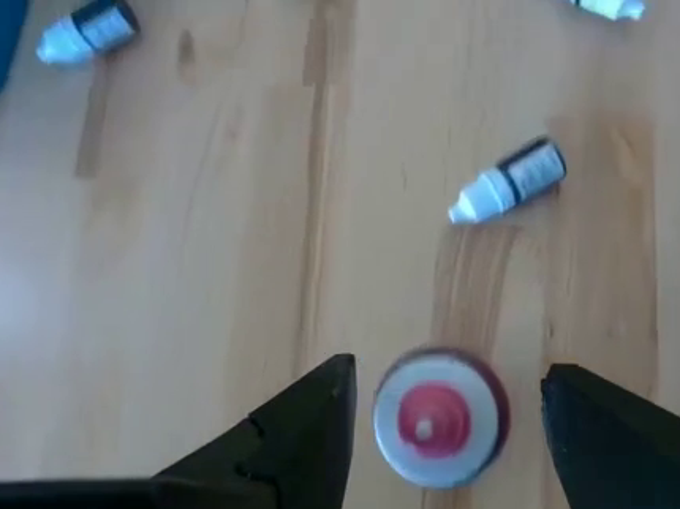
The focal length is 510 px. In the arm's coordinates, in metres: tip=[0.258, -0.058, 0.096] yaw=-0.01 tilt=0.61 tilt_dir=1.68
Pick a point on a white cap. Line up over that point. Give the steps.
White cap: at (438, 414)
Spot straight below the gripper: (453, 379)
Offset right in the picture ≈ -0.003 m
Offset up in the picture ≈ -0.008 m
Picture right, in the arm's axes = (cos(yaw), sin(yaw)) = (cos(-0.01), sin(-0.01)) = (1.000, -0.010)
Picture up, in the arm's axes = (-sin(yaw), cos(yaw)) = (0.010, 1.000)
Move = offset right · picture right + offset up · picture up = -0.003 · (1.000, -0.010) + (-0.008) · (0.010, 1.000) = (-0.003, -0.008) m
Target = tip + move = (0.258, -0.058) + (-0.003, -0.008) = (0.255, -0.066) m
Distance to move = √((-0.003)² + (-0.008)²) = 0.009 m
Lined up before moving (within 0.02 m)? 0.009 < 0.02, so yes
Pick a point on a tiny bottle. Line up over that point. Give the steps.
Tiny bottle: at (510, 179)
Spot straight below the gripper: (453, 379)
Offset right in the picture ≈ 0.024 m
Offset up in the picture ≈ 0.081 m
Picture right, in the arm's axes = (cos(yaw), sin(yaw)) = (cos(-0.01), sin(-0.01)) = (1.000, -0.010)
Picture up, in the arm's axes = (-sin(yaw), cos(yaw)) = (0.010, 1.000)
Move = offset right · picture right + offset up · picture up = 0.024 · (1.000, -0.010) + 0.081 · (0.010, 1.000) = (0.025, 0.081) m
Target = tip + move = (0.258, -0.058) + (0.025, 0.081) = (0.283, 0.023) m
Distance to move = √(0.025² + 0.081²) = 0.085 m
Lined up before moving (within 0.02 m)? 0.085 ≥ 0.02, so no
